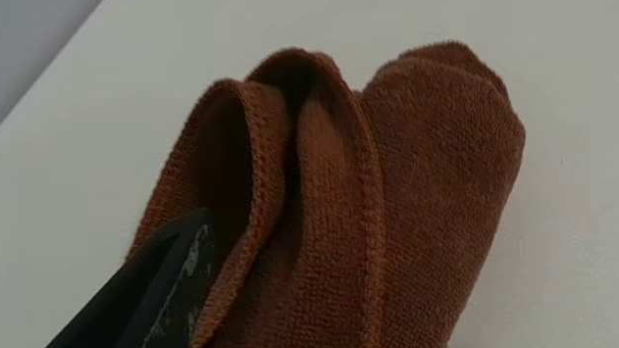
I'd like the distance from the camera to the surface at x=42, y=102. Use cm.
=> I'd say 27.8 cm.
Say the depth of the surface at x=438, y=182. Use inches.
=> It's about 6.2 in away.
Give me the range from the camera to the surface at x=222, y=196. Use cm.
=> I'd estimate 18.1 cm.
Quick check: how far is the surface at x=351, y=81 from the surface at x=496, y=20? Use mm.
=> About 61 mm, straight-line.
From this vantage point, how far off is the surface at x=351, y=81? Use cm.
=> Close to 24.7 cm.
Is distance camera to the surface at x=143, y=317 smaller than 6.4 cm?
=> no
